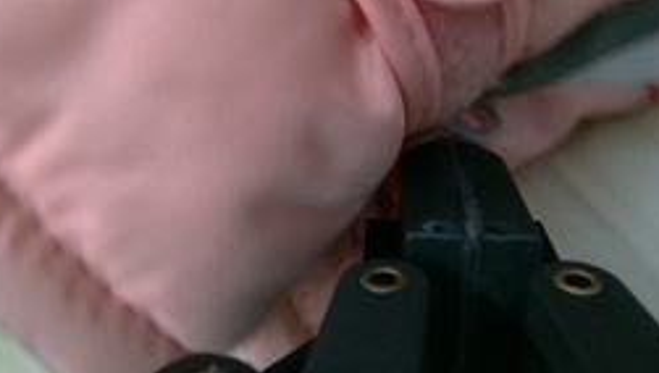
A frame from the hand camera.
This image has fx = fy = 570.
how far away is the point at column 177, row 348 from the camera in this shot
Roughly is fine. 88 mm
I'd like the distance from the camera to the point at column 471, row 48. Roughly is fine. 85 mm
How far is the point at column 177, row 195 from where the picture was taken? Roughly is fine. 80 mm
What's the straight distance from the point at column 143, row 279 over to the point at column 387, row 103? Roughly is fine. 42 mm
How far is the point at column 95, row 198 away from the point at column 523, row 350? Roughly is fine. 62 mm
How much is the distance from the point at column 177, row 348 to the point at column 471, row 48? Roughly is fine. 63 mm
